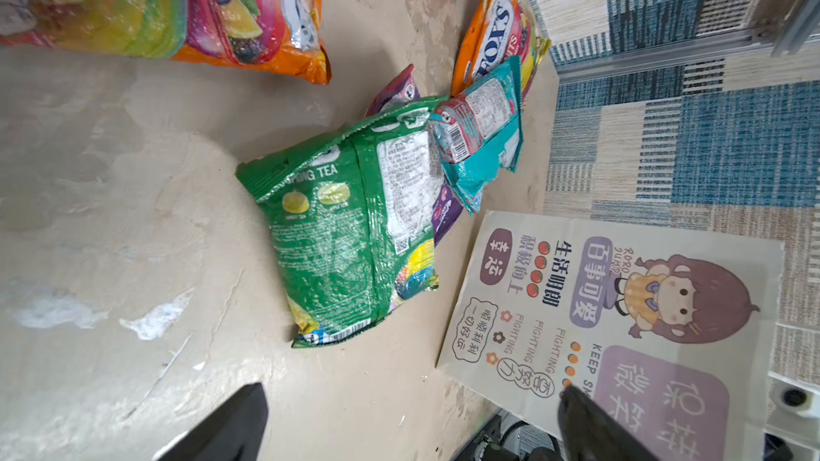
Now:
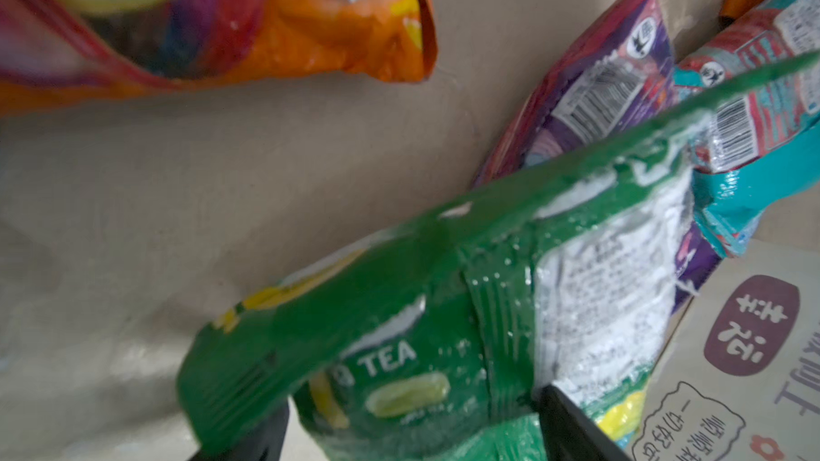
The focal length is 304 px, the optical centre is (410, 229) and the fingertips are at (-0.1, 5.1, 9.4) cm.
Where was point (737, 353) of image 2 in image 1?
[492, 272]
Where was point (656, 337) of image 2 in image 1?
[428, 205]
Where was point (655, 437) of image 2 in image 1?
[462, 333]
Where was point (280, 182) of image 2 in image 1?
[254, 123]
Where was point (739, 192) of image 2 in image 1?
[467, 173]
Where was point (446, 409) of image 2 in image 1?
[348, 205]
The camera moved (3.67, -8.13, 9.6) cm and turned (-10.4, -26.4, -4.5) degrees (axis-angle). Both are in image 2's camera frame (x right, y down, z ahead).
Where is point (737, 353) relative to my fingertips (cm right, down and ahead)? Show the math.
Match in image 1: (492, 272)
Lens distortion: small
Without the rotation = (492, 272) rotated by (10.4, 26.4, 4.5) degrees = (674, 234)
Disparity in y = 234 − 353 = -119 px
Pixels from centre = 234 − 229 = 5 px
Depth = (focal length × move down − pixels from centre × move ahead) ÷ disparity = (304 × (-8.13) − 5 × 9.6) ÷ (-119) = (-2471.52 − 48) ÷ (-119) = -2519.52 ÷ (-119) = 21.2 cm
Right of the camera ≈ 22.9 cm
Down from the camera ≈ 8.1 cm
From the fingertips = (right, down, depth) − fingertips = (22.9, 8.1, 21.2) − (-0.1, 5.1, 9.4) = (23.0, 3.0, 11.8) cm
Would closing now pinch that exact spot? no
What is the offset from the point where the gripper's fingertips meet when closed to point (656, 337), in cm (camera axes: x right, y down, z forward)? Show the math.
Match in image 1: (428, 205)
Lens distortion: small
Without the rotation = (428, 205) rotated by (10.4, 26.4, 4.5) degrees = (593, 147)
Disparity in y = 147 − 337 = -190 px
Pixels from centre = 147 − 229 = -82 px
Depth = (focal length × move down − pixels from centre × move ahead) ÷ disparity = (304 × (-8.13) − (-82) × 9.6) ÷ (-190) = (-2471.52 − (-787.2)) ÷ (-190) = -1684.32 ÷ (-190) = 8.9 cm
Right of the camera ≈ 7.2 cm
Down from the camera ≈ 2.9 cm
From the fingertips = (right, down, depth) − fingertips = (7.2, 2.9, 8.9) − (-0.1, 5.1, 9.4) = (7.3, -2.2, -0.5) cm
Would closing now pinch that exact spot? no
